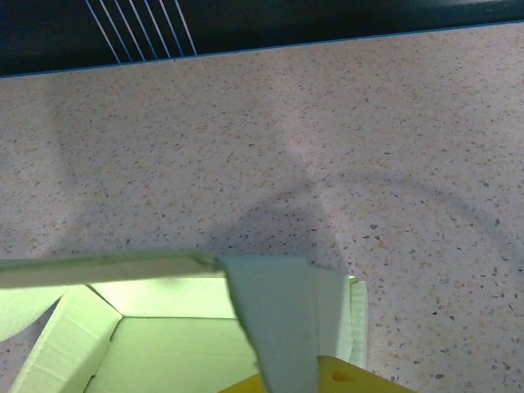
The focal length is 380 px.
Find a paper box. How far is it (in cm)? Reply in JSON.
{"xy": [148, 334], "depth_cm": 21.6}
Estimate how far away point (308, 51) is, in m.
0.40
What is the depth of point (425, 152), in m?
0.27
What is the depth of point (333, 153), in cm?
28.8
